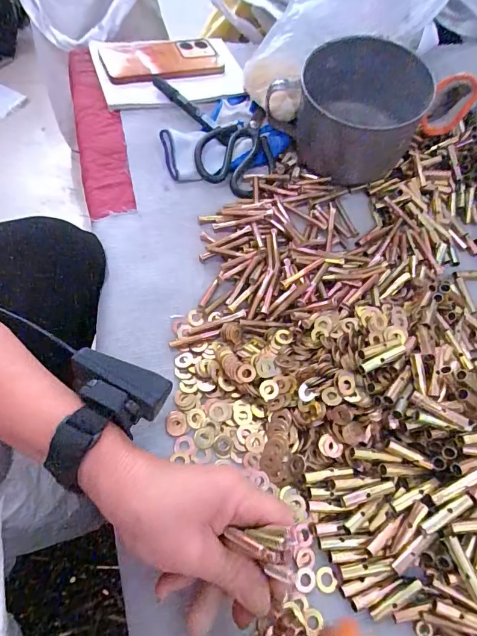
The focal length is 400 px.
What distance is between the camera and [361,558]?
11.86 inches

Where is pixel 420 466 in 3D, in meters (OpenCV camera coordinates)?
(0.145, 0.118, 0.319)

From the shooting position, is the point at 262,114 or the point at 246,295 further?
the point at 262,114

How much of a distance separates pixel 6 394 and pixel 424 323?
33.8 cm

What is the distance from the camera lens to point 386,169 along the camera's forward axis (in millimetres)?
486

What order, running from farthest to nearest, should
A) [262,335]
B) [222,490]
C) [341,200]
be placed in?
[341,200] > [262,335] > [222,490]

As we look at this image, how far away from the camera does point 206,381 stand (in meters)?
0.354

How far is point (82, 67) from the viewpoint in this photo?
52.3cm

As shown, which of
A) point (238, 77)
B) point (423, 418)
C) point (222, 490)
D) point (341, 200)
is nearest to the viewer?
point (222, 490)

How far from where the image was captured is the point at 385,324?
0.361 m

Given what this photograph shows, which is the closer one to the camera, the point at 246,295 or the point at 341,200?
the point at 246,295

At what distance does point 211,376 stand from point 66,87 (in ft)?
2.654

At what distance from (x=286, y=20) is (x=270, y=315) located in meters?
0.321

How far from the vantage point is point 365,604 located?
29.1cm

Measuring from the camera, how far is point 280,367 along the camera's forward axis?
347 millimetres

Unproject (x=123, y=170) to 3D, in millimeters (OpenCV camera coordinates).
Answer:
(-130, -166, 452)

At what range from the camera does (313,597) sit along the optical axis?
29.1 centimetres

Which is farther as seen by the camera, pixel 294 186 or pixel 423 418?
pixel 294 186

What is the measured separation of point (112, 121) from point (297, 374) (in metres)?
0.383

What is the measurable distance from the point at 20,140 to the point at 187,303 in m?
0.951

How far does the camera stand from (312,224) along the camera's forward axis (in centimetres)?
44.7

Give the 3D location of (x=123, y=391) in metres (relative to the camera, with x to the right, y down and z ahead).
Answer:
(-0.080, 0.051, 0.279)

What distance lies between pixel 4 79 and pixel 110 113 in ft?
2.700
